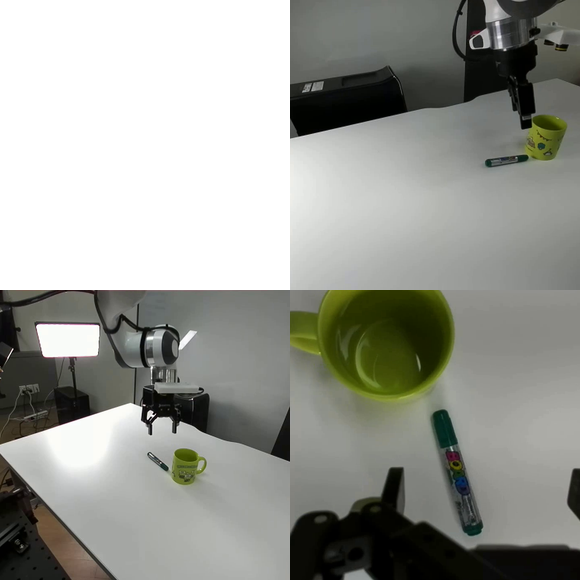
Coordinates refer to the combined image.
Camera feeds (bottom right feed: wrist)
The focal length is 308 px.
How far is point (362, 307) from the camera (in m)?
0.23
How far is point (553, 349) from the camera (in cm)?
29.0
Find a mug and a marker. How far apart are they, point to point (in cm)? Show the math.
Mug: at (387, 353), depth ≈ 27.4 cm
Marker: at (457, 472), depth ≈ 27.8 cm
Difference across the image ≈ 12.4 cm
Depth difference = 27.8 − 27.4 = 0.4 cm
Distance = √(difference across the image² + depth difference²) = √(12.4² + 0.4²) = 12.4 cm
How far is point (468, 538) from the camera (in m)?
0.30
